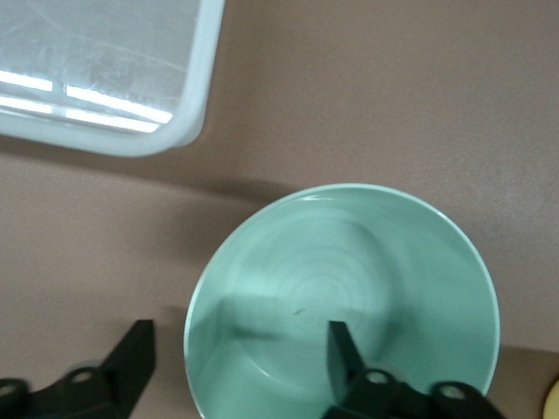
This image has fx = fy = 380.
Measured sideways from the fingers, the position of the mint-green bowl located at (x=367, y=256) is 6 cm to the right.
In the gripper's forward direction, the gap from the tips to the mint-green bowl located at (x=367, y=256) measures 2 cm.
